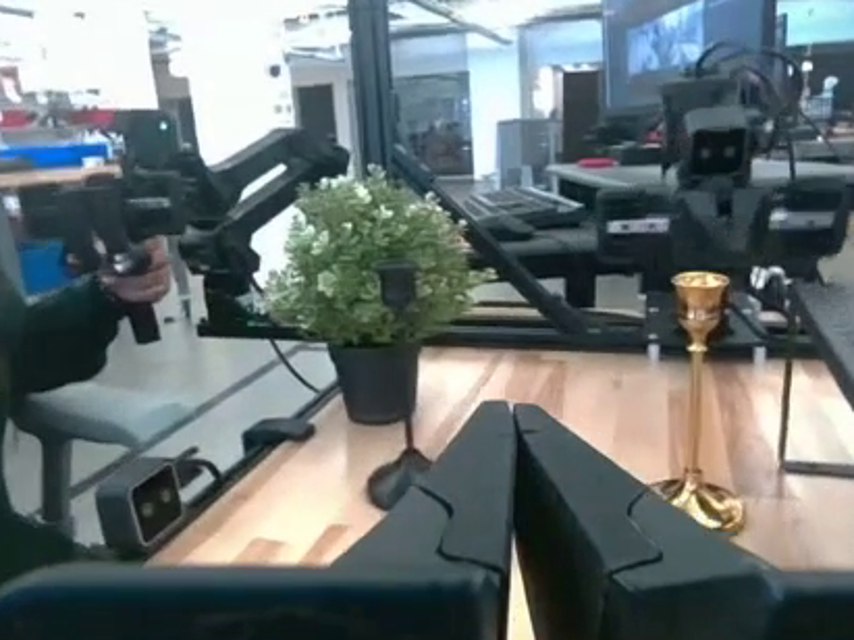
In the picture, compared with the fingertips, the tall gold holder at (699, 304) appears higher.
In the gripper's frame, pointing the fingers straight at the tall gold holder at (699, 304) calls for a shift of 0.137 m to the right and 0.075 m down.
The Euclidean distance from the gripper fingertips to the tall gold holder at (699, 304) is 0.318 m.
